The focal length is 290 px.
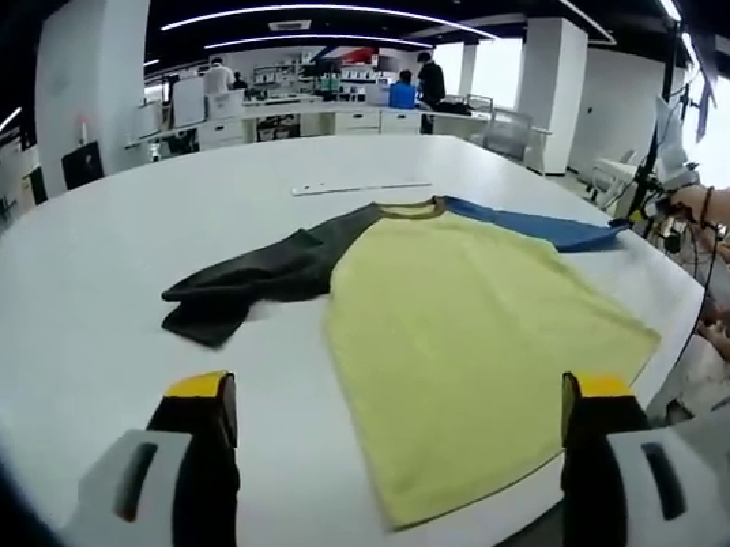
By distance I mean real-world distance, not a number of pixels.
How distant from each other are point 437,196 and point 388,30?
7.302 m

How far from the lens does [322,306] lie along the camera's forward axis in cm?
29.6

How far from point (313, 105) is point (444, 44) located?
17.474ft

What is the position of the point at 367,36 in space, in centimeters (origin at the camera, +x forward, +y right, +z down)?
(510.3, -12.8, -558.6)

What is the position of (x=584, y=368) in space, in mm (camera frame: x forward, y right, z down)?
(214, 215, 100)

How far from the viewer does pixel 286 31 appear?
4.496 meters

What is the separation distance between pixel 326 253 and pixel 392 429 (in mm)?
225

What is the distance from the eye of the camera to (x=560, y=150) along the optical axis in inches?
134.46

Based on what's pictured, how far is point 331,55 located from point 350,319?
739.1 cm

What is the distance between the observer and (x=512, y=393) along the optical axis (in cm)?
20.5

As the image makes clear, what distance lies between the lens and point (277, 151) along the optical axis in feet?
2.723

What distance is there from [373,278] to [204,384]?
0.258 meters

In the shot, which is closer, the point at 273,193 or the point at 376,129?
the point at 273,193

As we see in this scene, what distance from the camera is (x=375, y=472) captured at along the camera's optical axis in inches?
6.38

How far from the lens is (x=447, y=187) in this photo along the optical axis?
0.596 meters

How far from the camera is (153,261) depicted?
1.151 ft

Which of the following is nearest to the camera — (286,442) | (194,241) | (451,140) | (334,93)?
(286,442)

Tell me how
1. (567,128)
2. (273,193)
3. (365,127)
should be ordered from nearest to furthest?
(273,193) → (365,127) → (567,128)

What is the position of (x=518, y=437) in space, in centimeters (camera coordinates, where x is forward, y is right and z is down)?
(17.2, 11.3, 13.0)

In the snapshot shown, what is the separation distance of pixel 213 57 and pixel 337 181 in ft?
23.740

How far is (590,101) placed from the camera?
3.109 meters

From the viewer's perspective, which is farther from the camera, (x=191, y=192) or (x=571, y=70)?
(x=571, y=70)

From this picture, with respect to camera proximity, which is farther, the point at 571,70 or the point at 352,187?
the point at 571,70
